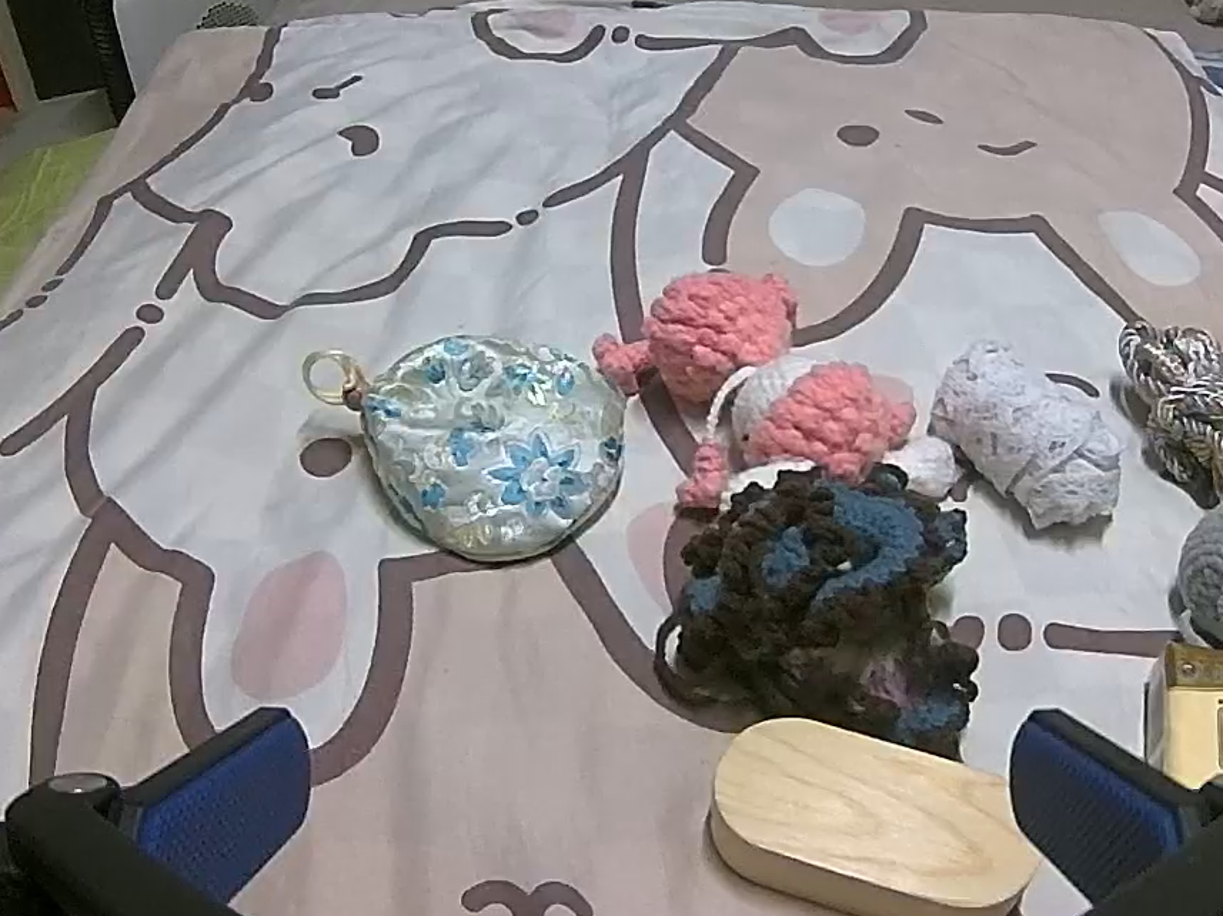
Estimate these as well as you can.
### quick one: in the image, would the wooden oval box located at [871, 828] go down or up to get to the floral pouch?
up

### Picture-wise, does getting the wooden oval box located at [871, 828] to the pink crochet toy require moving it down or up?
up

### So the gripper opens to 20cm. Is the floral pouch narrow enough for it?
Yes.

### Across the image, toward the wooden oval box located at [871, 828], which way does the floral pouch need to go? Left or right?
right

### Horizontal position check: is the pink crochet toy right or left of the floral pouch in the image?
right

